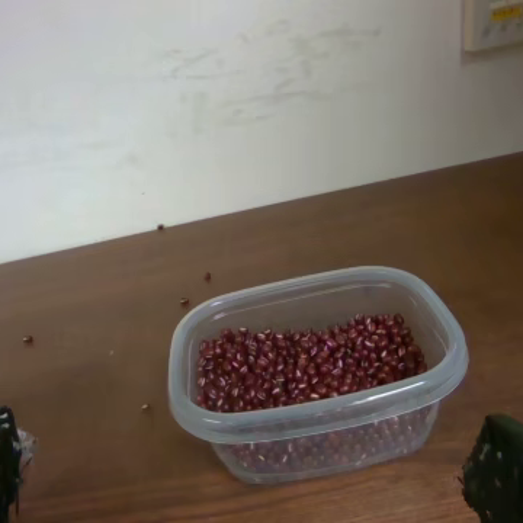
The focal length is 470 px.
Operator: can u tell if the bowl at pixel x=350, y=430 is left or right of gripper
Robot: From what I can see, right.
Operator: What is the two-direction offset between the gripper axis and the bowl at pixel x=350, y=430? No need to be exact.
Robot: The gripper should go 2 in to the right and 4 in down.
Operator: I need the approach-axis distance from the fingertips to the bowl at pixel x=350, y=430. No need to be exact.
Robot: Roughly 4 in.
